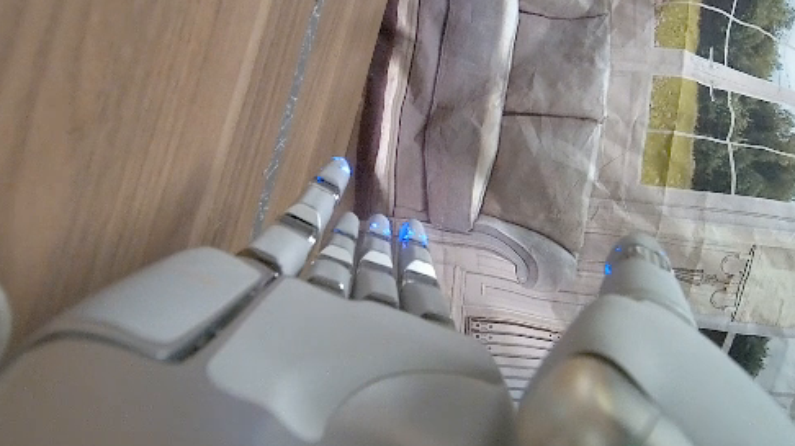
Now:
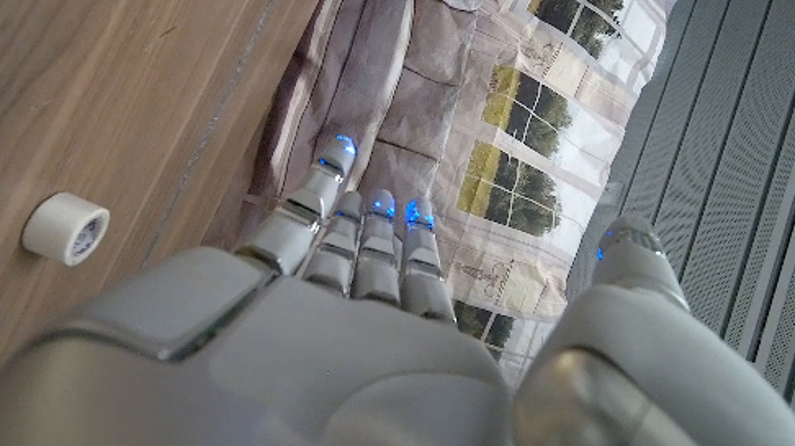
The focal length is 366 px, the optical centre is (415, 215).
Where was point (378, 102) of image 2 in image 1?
[495, 65]
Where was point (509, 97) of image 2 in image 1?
[692, 2]
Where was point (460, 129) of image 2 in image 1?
[625, 68]
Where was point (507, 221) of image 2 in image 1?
[733, 186]
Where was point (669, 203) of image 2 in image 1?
out of view
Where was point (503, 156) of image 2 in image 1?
[701, 90]
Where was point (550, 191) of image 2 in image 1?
[790, 128]
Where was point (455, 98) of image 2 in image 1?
[605, 30]
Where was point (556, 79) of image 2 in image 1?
out of view
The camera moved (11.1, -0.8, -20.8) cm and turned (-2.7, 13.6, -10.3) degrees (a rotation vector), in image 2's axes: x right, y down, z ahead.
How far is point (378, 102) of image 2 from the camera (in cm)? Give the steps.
Match in image 1: (495, 65)
Lens distortion: small, but non-square pixels can throw off triangulation
Depth ≈ 80.7 cm
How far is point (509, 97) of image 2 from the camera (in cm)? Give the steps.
Match in image 1: (692, 2)
Lens distortion: small, but non-square pixels can throw off triangulation
Depth ≈ 83.4 cm
